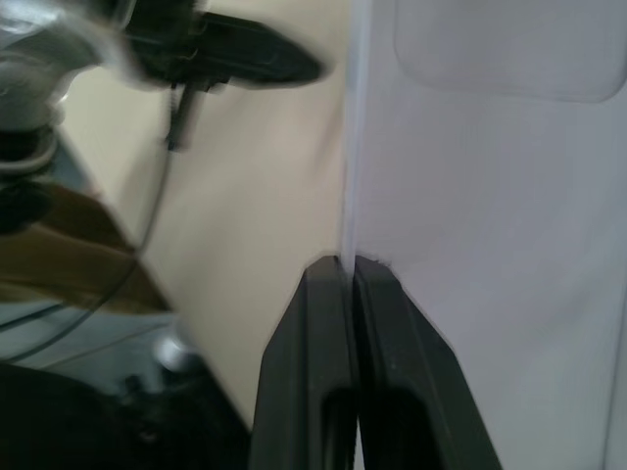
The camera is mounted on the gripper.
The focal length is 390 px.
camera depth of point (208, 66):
20.0 centimetres
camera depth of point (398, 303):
7.0 centimetres
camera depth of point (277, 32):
19.2 centimetres
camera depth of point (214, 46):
19.5 centimetres
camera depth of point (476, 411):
5.9 centimetres
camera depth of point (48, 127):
25.6 centimetres
